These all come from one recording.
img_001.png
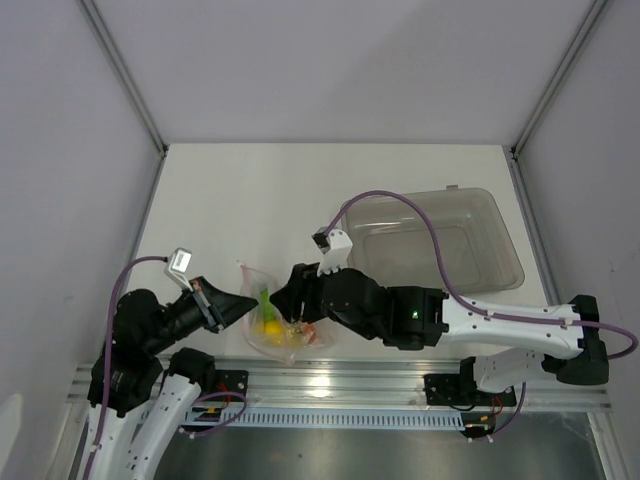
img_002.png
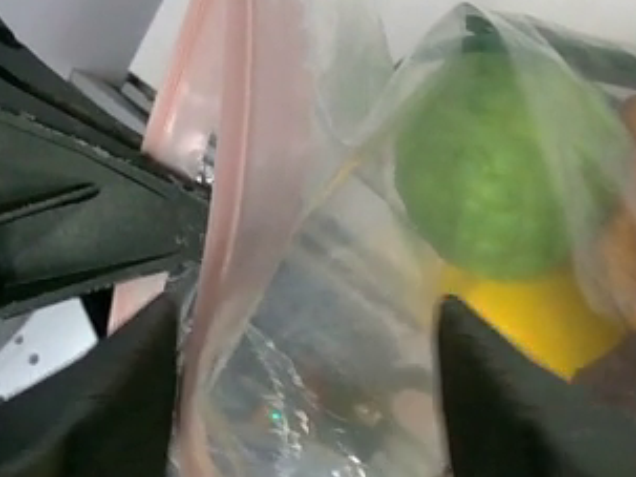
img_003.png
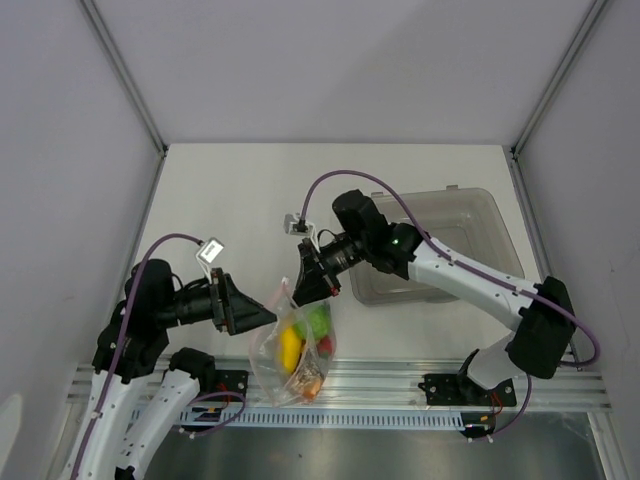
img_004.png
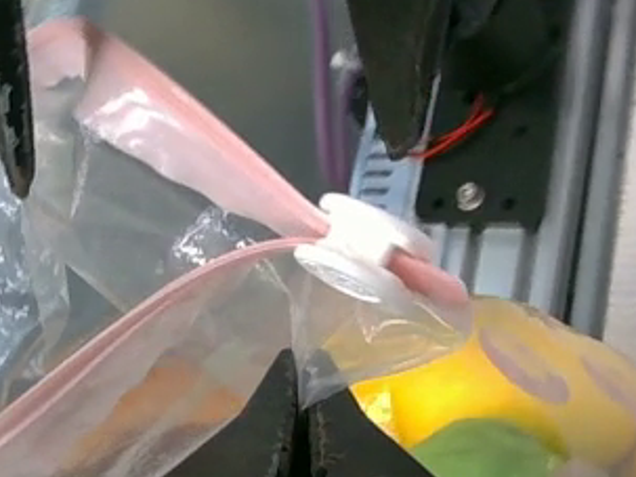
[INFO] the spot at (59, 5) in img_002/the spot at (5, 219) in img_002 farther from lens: the spot at (59, 5) in img_002
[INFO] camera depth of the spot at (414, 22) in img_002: 0.494 m
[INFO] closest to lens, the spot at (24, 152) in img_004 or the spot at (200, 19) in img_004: the spot at (24, 152) in img_004
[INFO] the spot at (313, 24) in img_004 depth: 0.545 m
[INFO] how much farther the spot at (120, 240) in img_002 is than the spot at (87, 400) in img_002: 0.099 m
